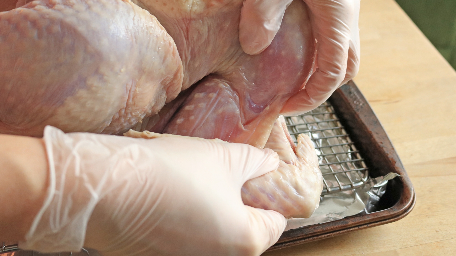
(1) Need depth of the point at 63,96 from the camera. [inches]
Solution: ~12.9 inches
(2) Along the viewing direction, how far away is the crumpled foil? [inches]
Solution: ~18.2 inches
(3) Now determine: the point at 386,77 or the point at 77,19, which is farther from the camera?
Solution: The point at 386,77
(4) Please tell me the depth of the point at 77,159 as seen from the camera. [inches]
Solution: ~11.7 inches
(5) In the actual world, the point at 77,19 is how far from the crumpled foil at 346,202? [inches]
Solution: ~11.6 inches
